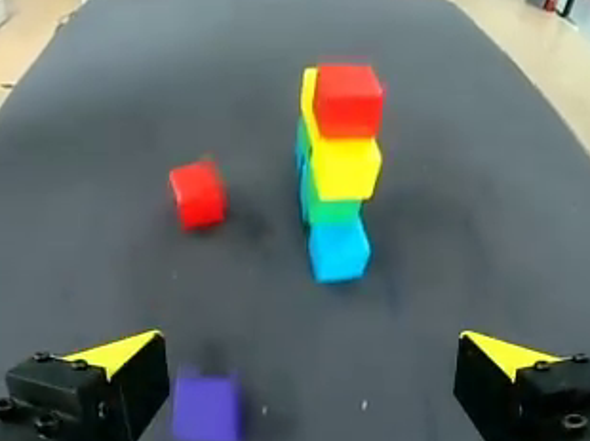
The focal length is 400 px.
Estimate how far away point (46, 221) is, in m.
0.25
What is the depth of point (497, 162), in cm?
36.5
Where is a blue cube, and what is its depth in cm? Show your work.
Pixel: (337, 244)
Opposite edges: (311, 255), (370, 247)
Size in the image = √((370 - 311)² + (255 - 247)²) = 60 px
Physical size ≈ 3.5 cm
Distance = focal length · physical size / size in the image = 400 · 3.5 / 60 = 23.3 cm
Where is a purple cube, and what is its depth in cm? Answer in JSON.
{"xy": [206, 400], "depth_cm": 16.6}
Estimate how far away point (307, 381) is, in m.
0.21
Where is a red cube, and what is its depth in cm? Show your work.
Pixel: (349, 95)
Opposite edges: (314, 101), (383, 101)
Size in the image = 383 - 314 = 69 px
Physical size ≈ 3.4 cm
Distance = focal length · physical size / size in the image = 400 · 3.4 / 69 = 19.7 cm
